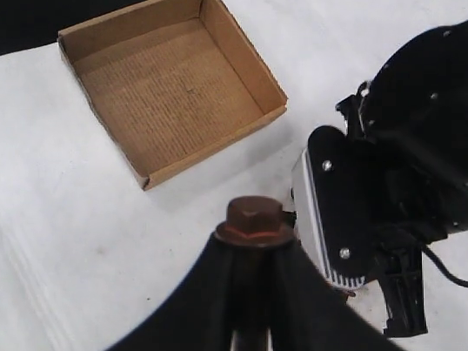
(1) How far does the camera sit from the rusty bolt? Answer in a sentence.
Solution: The camera is 10.4 cm from the rusty bolt.
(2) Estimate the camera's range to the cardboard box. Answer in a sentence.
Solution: It's 42.8 cm away.
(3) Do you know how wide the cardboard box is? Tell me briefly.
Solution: Best guess: 16.5 cm.
